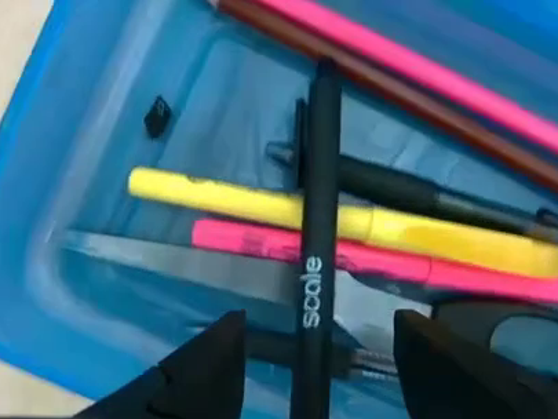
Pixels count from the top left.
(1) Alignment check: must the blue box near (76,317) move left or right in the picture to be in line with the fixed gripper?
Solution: right
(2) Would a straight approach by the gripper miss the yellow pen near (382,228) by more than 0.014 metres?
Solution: yes
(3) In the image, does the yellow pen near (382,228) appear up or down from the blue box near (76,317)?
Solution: up
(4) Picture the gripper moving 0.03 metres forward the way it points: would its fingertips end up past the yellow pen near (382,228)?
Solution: yes
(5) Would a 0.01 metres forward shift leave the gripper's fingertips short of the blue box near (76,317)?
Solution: yes
